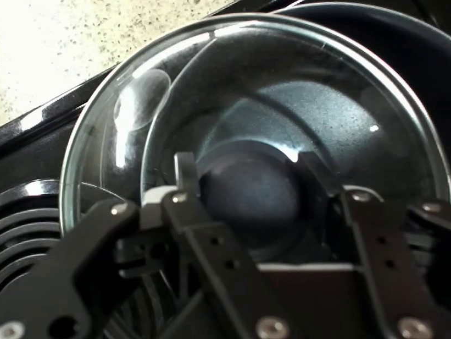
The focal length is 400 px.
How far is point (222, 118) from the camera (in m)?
0.200
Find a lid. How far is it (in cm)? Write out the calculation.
Position in the image: (252, 85)
Edges: (77, 123), (427, 116)
Span in the image = √((427 - 77)² + (123 - 116)²) = 350 px
Real span ≈ 16.4 cm
Distance from the camera = focal length × real span / span in the image = 400 × 16.4 / 350 = 18.7 cm
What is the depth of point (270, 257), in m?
0.161
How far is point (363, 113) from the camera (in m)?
0.190
